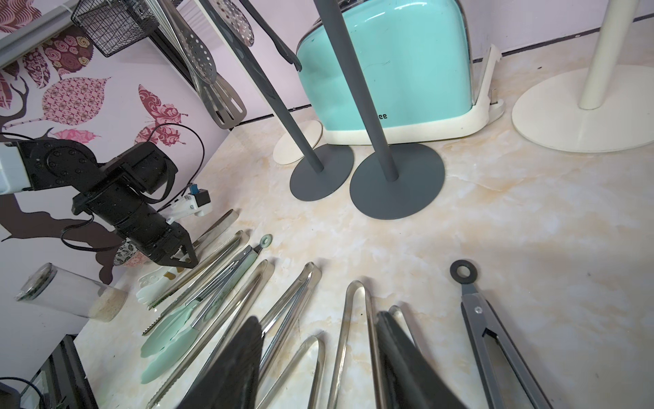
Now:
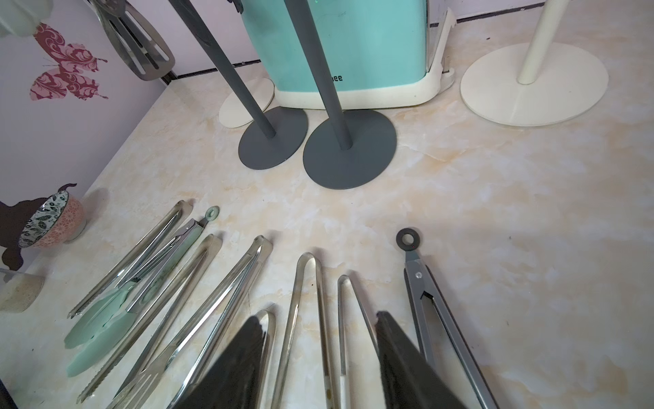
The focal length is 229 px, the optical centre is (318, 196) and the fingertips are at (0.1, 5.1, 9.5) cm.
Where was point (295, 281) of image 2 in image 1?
[344, 309]
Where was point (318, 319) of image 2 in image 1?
[369, 350]
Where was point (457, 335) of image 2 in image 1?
[531, 382]
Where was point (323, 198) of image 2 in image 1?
[370, 228]
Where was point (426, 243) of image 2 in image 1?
[484, 276]
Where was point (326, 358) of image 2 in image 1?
[379, 393]
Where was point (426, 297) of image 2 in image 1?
[489, 335]
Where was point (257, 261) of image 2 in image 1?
[307, 287]
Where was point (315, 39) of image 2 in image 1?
[362, 82]
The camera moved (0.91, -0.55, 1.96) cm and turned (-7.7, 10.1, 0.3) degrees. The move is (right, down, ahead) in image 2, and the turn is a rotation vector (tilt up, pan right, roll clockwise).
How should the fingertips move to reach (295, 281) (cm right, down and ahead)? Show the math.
Match in image 1: (344, 309)
Lens distortion: small
With the camera's turn undone = (344, 309) rotated by (7.7, -10.1, -0.3) degrees = (304, 272)
Parallax in x = 304 - 295 = 9 px, too small to triangulate
Depth ~ 26.4 cm
Right of the camera ~ -2.6 cm
Down from the camera ~ 9.0 cm
From the fingertips = (right, down, depth) - fingertips = (-2.6, 9.0, 26.4) - (0.1, 5.1, 9.5) = (-2.7, 3.9, 16.9) cm
Would closing now pinch that exact spot? no
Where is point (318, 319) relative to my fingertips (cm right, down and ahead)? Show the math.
Match in image 1: (369, 350)
Lens distortion: small, but non-square pixels can throw off triangulation
Depth ~ 23.5 cm
Right of the camera ~ 0.0 cm
Down from the camera ~ 11.7 cm
From the fingertips = (right, down, depth) - fingertips = (0.0, 11.7, 23.5) - (0.1, 5.1, 9.5) = (-0.1, 6.6, 14.0) cm
Would closing now pinch that exact spot? no
